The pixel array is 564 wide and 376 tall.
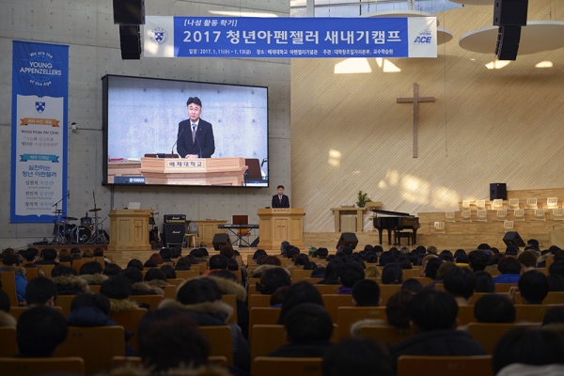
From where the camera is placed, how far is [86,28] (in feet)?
51.2

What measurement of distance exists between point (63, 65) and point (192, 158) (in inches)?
150

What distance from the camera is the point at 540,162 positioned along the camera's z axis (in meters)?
17.9

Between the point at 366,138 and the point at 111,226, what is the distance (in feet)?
28.0

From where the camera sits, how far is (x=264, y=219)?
41.8 feet

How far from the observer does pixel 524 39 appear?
621 inches

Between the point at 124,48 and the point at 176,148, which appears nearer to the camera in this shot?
the point at 124,48

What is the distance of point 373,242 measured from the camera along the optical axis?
636 inches

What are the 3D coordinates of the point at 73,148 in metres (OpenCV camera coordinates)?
(-5.02, -0.94, 15.38)

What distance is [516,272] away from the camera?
536cm

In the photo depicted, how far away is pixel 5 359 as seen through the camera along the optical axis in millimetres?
2182

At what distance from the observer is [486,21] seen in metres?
18.7

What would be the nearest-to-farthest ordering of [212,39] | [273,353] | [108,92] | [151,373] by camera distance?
[151,373]
[273,353]
[212,39]
[108,92]

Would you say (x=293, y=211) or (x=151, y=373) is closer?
(x=151, y=373)

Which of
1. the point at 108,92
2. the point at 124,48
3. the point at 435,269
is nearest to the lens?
the point at 435,269

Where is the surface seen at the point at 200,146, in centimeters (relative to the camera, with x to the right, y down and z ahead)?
(-202, -104, 1582)

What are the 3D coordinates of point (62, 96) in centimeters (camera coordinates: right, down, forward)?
(-529, -221, 1537)

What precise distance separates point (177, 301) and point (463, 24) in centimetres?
1748

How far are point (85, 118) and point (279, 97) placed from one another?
511 centimetres

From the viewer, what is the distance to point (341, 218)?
17906 mm

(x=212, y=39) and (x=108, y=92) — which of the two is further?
(x=108, y=92)

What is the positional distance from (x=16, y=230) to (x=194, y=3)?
283 inches

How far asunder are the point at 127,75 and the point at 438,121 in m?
8.86
